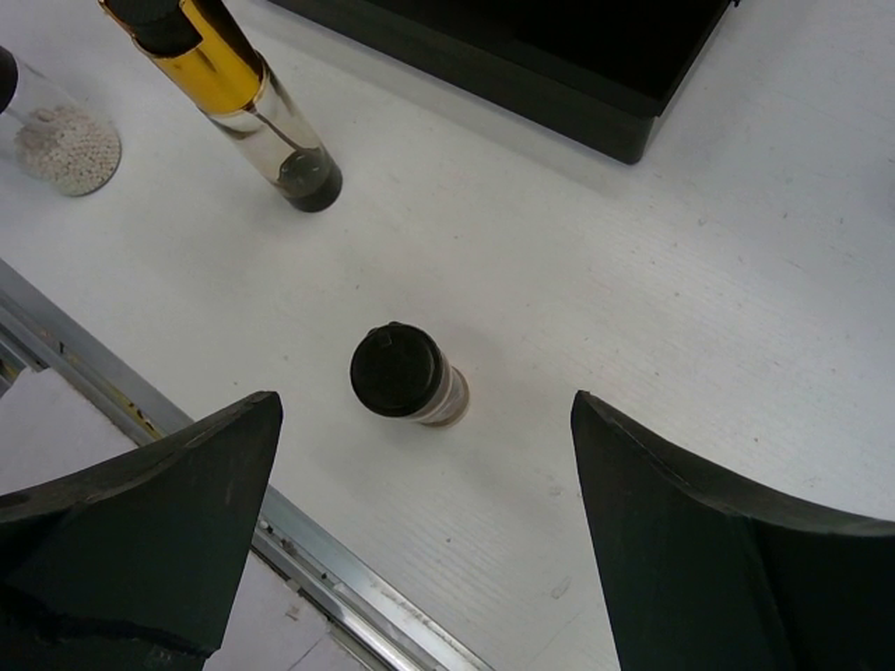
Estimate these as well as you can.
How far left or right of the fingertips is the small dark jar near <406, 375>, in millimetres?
12 left

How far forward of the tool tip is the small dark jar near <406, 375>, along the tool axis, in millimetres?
56

